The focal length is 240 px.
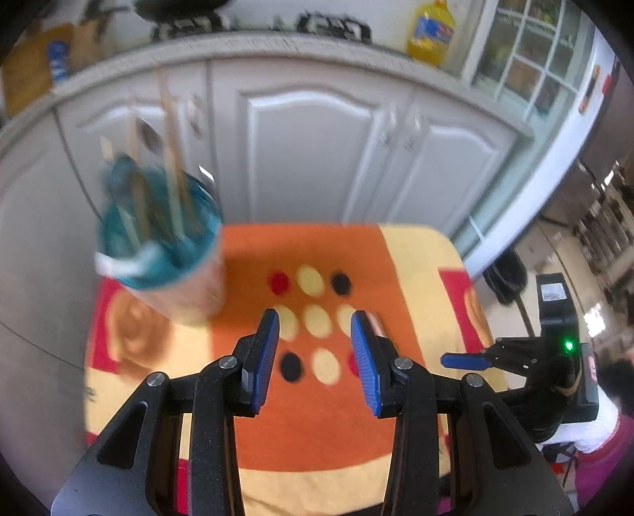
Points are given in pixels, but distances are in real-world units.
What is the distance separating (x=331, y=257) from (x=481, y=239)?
0.80 meters

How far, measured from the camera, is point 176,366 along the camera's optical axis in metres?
0.23

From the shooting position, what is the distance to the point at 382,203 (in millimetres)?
733

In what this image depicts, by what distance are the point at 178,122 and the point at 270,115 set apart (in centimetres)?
20.8

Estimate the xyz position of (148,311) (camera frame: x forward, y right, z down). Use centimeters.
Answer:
(25.3, -20.8, 6.5)

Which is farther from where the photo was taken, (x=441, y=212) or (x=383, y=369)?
(x=441, y=212)

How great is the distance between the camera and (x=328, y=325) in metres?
0.29

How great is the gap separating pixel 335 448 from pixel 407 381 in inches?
8.21

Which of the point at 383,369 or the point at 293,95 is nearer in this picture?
the point at 383,369

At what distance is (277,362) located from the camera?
251mm

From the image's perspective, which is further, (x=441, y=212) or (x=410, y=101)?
(x=441, y=212)

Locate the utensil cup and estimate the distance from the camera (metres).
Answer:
(178,278), 0.166 metres

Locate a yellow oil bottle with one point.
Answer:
(431, 33)

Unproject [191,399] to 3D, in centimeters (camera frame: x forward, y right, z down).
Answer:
(6.3, -4.0, 4.5)

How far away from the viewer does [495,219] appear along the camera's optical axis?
74.3 centimetres

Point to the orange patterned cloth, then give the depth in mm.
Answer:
[317, 428], 214 mm

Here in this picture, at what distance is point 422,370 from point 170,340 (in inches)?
10.64

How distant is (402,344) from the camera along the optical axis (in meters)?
0.28

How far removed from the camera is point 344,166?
599 mm

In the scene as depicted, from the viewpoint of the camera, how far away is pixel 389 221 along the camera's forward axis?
81.1cm
